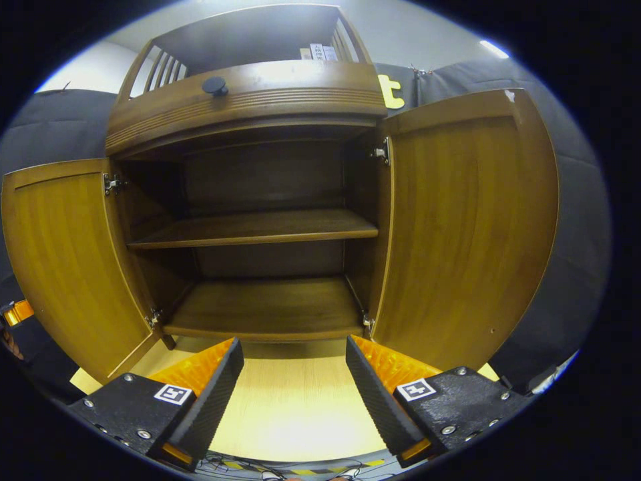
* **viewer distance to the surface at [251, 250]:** 67.7 centimeters
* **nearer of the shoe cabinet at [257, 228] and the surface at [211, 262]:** the shoe cabinet at [257, 228]
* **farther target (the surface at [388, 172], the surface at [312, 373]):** the surface at [312, 373]
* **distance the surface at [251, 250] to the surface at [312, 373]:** 46.9 centimeters
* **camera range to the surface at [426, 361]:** 23.3 centimeters
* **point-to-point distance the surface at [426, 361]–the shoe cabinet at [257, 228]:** 41.0 centimeters
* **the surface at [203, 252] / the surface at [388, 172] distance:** 62.9 centimeters
